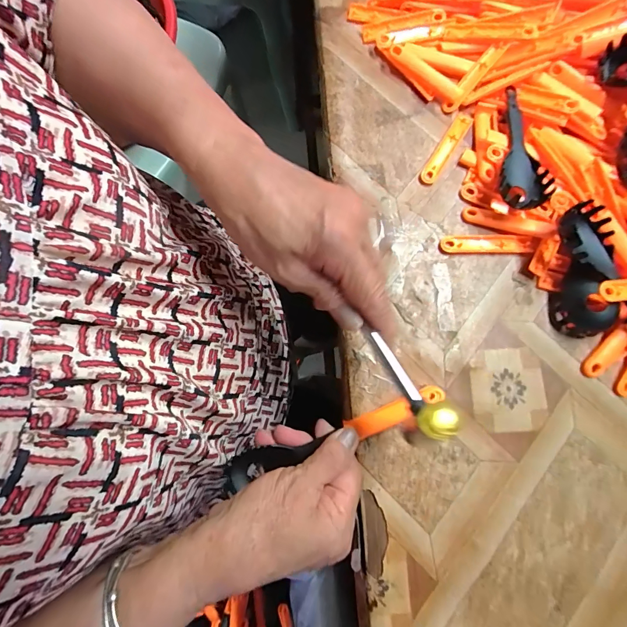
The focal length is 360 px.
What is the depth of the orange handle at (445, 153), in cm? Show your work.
Endpoints: (468, 114), (422, 184)
True size ~ 7.4 cm
Size in pixels = sqrt((468 - 422)**2 + (184 - 114)**2) = 84 px
Distance from the camera = focal length * true size / size in pixels = 360 * 7.4 / 84 = 31.7 cm
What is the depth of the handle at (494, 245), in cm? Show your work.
Endpoints: (438, 244), (536, 243)
True size ~ 8.1 cm
Size in pixels = sqrt((536 - 438)**2 + (244 - 243)**2) = 98 px
Distance from the camera = focal length * true size / size in pixels = 360 * 8.1 / 98 = 29.8 cm
